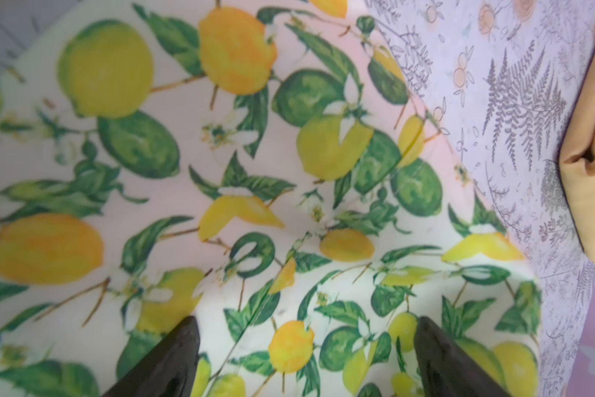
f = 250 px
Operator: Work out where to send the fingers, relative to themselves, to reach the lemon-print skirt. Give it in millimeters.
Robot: Should be 36 millimetres left, 54 millimetres up and 21 millimetres forward.
